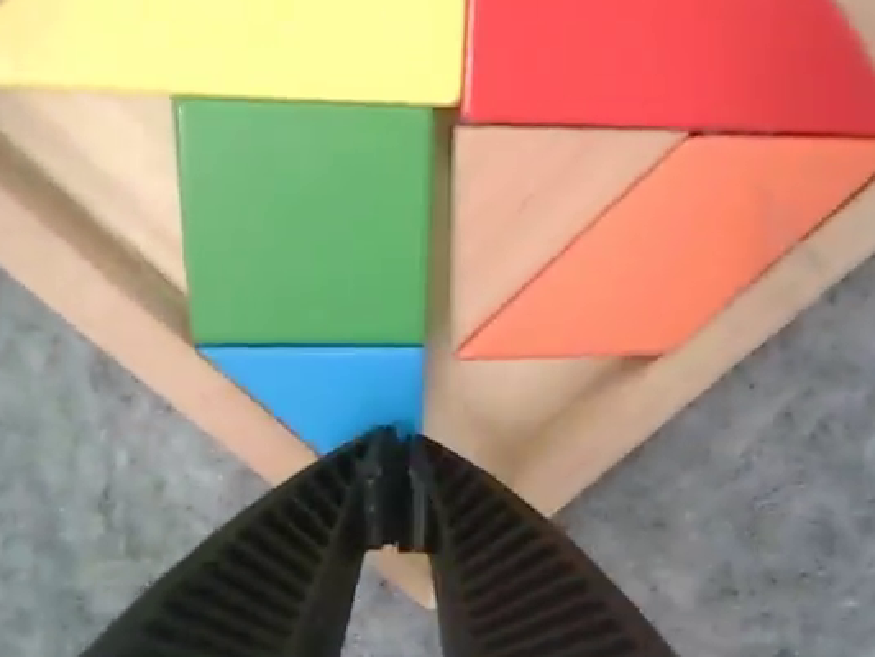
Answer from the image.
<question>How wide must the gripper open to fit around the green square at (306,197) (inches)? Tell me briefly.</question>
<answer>Measured across, the green square at (306,197) comes to 1.4 inches.</answer>
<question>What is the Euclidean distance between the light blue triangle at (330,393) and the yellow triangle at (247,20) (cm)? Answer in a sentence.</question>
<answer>The light blue triangle at (330,393) and the yellow triangle at (247,20) sit about 5.6 centimetres from each other.</answer>
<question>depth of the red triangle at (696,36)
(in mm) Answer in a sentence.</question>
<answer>Seen from the camera, the red triangle at (696,36) lies at a depth of 106 millimetres.</answer>
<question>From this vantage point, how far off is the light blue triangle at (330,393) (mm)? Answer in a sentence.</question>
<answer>The range from the camera to the light blue triangle at (330,393) is 120 millimetres.</answer>
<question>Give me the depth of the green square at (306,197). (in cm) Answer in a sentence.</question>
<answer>The z-distance from the camera to the green square at (306,197) is 10.8 centimetres.</answer>
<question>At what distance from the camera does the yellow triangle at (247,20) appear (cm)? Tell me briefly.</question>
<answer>The yellow triangle at (247,20) sits 9.8 centimetres from the camera.</answer>
